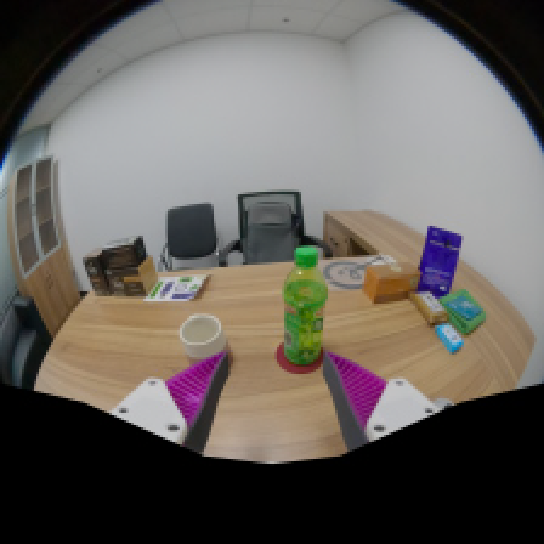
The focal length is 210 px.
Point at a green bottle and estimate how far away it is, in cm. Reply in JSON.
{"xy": [304, 309], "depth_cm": 28.7}
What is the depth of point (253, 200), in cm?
132.6
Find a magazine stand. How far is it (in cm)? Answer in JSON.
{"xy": [112, 265], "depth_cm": 49.0}
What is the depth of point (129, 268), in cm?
49.6
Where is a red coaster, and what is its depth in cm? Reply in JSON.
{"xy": [297, 370], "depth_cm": 32.9}
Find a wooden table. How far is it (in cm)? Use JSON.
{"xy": [146, 336], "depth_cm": 40.0}
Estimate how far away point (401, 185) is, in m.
1.102
